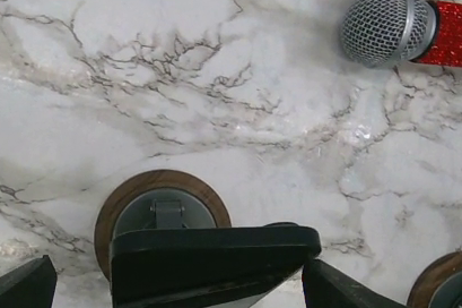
[request] Tell me which way, left or right, the TCP should go for the phone at (x=227, y=256).
[reply] Right
